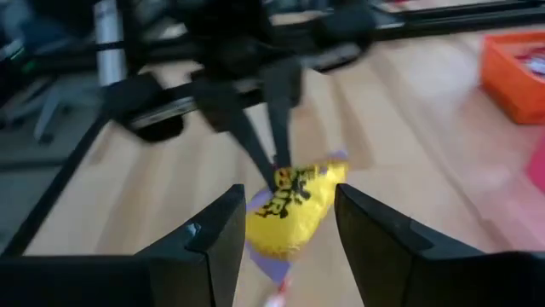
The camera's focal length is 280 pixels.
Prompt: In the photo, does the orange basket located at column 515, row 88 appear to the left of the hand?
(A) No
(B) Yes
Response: A

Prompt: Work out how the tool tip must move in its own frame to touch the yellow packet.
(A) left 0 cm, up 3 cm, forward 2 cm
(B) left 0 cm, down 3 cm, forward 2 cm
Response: B

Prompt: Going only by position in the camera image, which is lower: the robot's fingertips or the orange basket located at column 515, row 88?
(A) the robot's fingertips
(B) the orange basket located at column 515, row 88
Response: A

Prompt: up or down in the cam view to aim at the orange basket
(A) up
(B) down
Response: A

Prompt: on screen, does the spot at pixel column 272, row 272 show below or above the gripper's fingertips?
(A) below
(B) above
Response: A

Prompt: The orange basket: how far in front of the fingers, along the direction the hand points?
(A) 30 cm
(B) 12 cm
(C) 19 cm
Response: C

